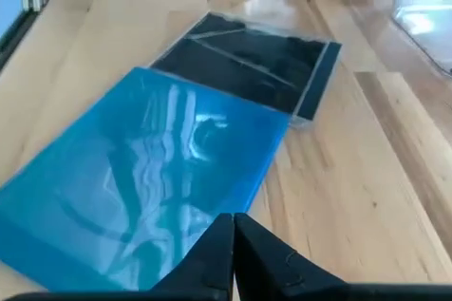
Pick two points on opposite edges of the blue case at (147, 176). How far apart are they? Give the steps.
Actual size: about 18.4 cm
Opposite edges: (33, 279), (236, 98)
Apparent size = sqrt((236 - 33)^2 + (279 - 98)^2) = 272 px
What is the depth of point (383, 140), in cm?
22.4
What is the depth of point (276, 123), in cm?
22.9
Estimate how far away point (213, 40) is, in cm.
31.0
